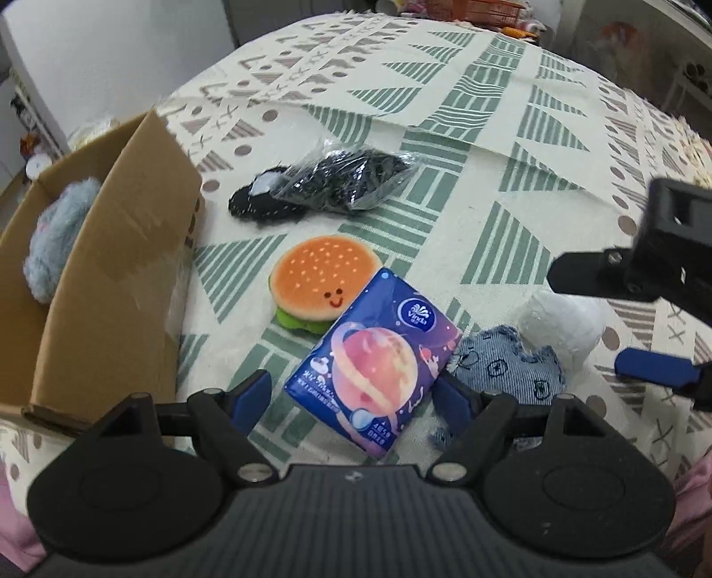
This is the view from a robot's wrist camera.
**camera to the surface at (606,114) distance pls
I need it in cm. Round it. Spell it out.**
Twenty-six centimetres

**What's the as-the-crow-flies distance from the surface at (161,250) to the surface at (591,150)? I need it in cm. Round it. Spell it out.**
Thirty-five centimetres

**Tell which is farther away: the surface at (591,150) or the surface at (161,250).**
The surface at (591,150)

